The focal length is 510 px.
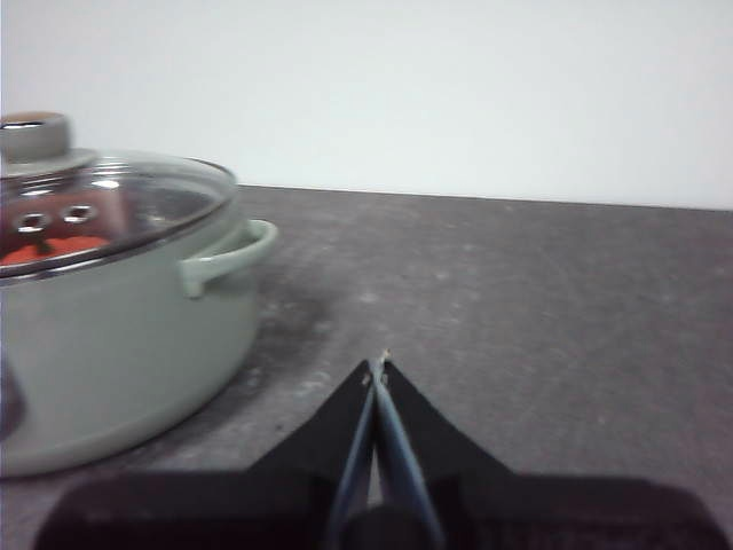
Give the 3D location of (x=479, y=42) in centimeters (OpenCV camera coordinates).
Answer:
(13.8, -30.7, 69.0)

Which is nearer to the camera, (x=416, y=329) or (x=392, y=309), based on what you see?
(x=416, y=329)

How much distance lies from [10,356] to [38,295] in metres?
0.03

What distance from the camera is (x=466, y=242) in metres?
0.62

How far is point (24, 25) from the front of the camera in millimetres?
843

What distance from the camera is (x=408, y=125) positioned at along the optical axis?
760 mm

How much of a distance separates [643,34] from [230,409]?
2.116 feet

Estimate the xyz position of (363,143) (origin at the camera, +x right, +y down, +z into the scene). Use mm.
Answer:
(-18, -198, 788)

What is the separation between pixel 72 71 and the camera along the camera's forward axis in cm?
85.9

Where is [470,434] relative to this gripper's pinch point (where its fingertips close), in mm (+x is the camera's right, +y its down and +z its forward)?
(60, 77, 196)

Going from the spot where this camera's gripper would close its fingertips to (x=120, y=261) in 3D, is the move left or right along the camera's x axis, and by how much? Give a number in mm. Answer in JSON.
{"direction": "left", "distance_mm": 132}

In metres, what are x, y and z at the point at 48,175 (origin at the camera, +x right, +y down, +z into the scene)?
(-0.198, -0.059, 0.314)

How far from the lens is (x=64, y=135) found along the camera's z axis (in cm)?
32.2

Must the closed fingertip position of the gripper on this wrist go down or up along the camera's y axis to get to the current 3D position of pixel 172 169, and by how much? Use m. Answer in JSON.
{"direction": "up", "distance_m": 0.111}

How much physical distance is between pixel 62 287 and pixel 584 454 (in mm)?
303

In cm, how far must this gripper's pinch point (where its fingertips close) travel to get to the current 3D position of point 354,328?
31.7

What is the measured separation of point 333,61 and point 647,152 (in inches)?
17.76

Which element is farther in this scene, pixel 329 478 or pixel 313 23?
pixel 313 23

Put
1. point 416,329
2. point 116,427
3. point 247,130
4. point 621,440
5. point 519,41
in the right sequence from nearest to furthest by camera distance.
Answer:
point 116,427 < point 621,440 < point 416,329 < point 519,41 < point 247,130

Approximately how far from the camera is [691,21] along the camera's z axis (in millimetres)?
622

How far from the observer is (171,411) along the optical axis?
1.027ft

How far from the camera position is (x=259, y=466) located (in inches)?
3.19

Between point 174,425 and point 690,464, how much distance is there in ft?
1.05

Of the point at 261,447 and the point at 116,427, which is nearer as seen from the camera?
the point at 116,427

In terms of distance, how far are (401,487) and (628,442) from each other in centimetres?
27.7

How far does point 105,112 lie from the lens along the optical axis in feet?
2.88

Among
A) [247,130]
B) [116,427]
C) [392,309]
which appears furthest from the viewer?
[247,130]
